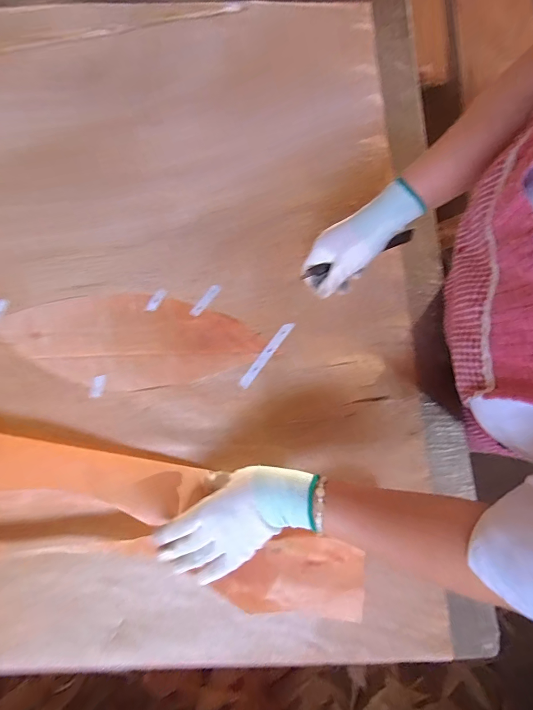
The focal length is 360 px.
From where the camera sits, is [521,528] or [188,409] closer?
[521,528]

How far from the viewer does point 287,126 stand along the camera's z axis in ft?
1.979

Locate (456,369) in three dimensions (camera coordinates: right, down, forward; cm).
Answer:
(17.2, 1.3, 32.5)

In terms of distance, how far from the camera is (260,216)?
1.823 feet

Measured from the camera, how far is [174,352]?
50.9cm

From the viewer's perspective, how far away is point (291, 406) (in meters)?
0.495

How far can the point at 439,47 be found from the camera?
1.817 meters

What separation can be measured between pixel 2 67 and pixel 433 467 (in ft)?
3.105

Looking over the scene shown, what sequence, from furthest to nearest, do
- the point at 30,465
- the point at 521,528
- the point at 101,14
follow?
the point at 101,14, the point at 30,465, the point at 521,528

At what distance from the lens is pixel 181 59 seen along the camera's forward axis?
0.625 m

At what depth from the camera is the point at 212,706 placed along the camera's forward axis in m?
1.030

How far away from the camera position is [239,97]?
59.6 cm

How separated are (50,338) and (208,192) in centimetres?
32.3

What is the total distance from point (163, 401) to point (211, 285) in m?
0.181

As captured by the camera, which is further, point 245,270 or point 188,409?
point 245,270

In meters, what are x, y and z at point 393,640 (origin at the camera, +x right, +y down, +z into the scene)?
(0.157, 0.353, 0.444)

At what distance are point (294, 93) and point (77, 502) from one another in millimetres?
715

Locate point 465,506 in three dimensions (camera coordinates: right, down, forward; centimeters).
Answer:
(18.6, 14.2, 33.8)

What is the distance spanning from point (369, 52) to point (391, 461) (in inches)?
27.22

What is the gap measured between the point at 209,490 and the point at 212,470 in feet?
0.089

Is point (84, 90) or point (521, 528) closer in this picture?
point (521, 528)

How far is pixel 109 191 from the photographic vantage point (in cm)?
56.2

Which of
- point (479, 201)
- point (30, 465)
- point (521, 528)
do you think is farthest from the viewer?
point (30, 465)
